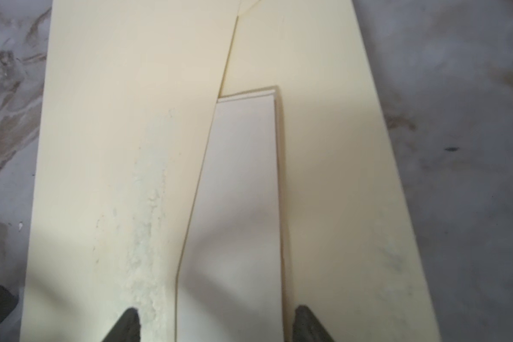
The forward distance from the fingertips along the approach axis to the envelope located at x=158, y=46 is 6.5 centimetres.
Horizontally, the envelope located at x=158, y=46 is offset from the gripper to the left.
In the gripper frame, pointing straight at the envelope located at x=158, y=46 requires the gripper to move up.
